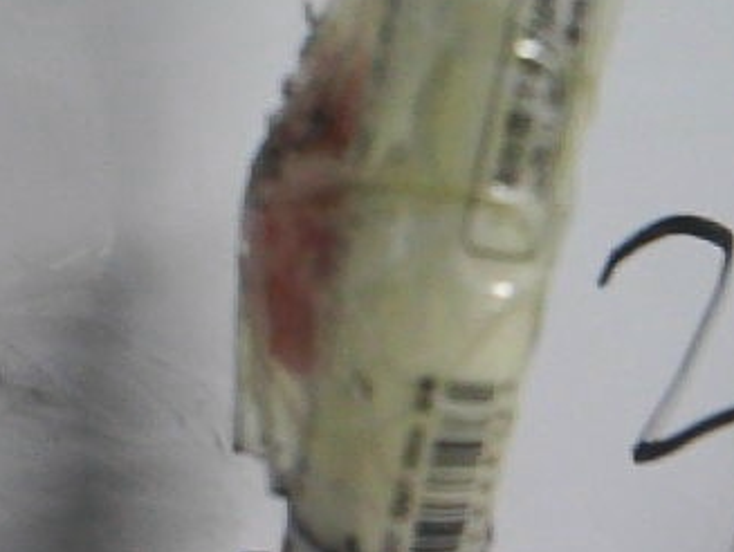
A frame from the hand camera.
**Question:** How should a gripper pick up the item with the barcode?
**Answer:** Grip it gently across its narrow sides, since the wrapping looks soft and could crumple.

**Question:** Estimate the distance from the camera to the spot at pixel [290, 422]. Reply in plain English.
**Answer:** The spot at pixel [290, 422] sits about 3.0 inches away.

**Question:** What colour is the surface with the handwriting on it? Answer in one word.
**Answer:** White

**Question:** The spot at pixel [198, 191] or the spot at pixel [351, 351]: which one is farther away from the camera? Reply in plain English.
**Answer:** I think the spot at pixel [198, 191].

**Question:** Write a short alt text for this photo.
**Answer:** A blurry close-up of a pale yellowish packaged item with a barcode and a red patch, beside a handwritten number 2.

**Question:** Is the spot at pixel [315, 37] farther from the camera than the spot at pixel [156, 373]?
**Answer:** No

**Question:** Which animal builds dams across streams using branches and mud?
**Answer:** The beaver

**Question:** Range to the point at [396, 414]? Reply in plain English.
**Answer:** 2.6 inches from the camera.

